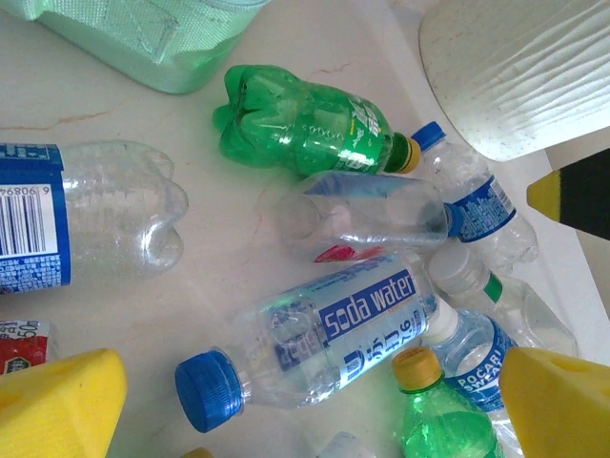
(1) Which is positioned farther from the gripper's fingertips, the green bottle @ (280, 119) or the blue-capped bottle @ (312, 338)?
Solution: green bottle
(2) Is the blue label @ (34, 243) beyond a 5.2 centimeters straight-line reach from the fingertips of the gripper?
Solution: yes
